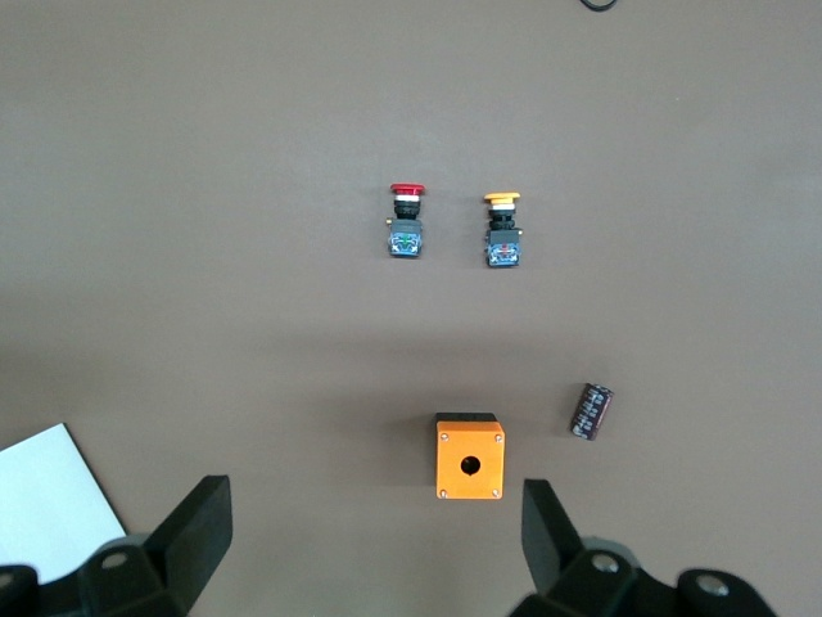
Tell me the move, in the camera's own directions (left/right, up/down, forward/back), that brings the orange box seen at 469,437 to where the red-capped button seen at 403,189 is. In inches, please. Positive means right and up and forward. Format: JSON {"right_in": -2.8, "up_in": 10.6, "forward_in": -0.2}
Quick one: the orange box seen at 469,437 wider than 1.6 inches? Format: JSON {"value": true}
